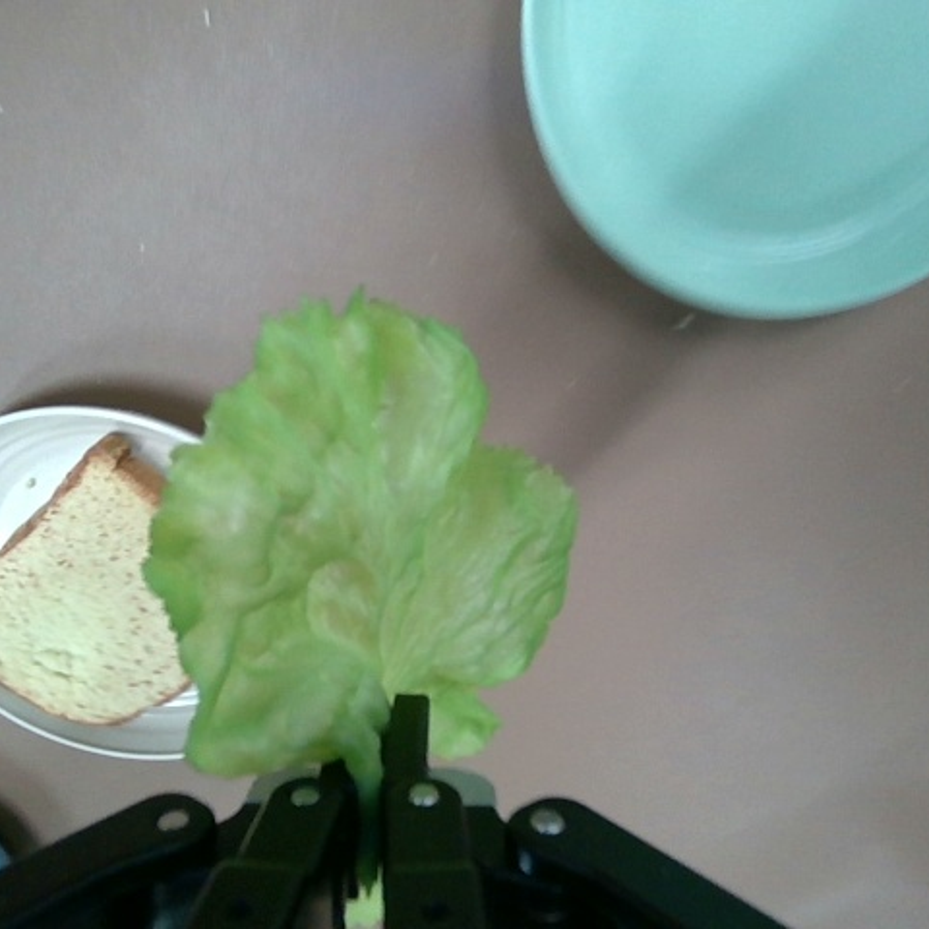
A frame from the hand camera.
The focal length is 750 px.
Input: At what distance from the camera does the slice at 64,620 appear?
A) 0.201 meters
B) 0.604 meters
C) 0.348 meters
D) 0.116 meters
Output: C
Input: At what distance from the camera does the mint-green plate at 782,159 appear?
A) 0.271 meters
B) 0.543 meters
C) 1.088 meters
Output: A
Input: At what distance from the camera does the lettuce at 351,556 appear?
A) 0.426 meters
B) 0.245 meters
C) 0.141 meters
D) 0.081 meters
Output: C
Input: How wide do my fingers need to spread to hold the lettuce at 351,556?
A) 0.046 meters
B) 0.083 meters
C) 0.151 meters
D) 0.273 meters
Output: B
